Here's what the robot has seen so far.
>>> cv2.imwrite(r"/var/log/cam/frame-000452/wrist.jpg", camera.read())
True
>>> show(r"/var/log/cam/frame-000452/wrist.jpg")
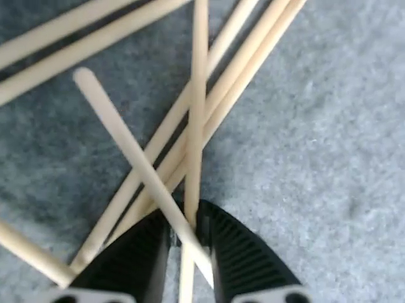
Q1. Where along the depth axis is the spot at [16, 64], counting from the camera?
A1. 93mm.

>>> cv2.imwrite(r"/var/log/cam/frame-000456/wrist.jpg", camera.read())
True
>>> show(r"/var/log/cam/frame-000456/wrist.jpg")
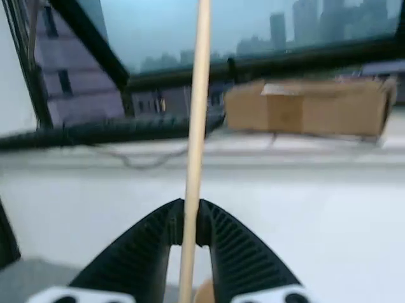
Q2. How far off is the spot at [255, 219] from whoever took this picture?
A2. 401mm.

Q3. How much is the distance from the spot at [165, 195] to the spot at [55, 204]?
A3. 253mm.

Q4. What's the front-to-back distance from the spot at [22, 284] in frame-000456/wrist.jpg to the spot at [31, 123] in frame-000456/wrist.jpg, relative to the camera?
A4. 96mm.

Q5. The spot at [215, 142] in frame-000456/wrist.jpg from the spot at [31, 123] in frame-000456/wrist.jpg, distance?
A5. 516mm.

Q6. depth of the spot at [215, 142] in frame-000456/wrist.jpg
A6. 371mm.

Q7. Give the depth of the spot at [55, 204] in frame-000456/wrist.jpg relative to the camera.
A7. 561mm.

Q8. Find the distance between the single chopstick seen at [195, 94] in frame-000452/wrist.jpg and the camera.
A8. 106mm.

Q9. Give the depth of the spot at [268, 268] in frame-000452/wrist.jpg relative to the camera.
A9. 86mm.

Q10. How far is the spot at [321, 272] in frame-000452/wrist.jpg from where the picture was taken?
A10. 138mm.

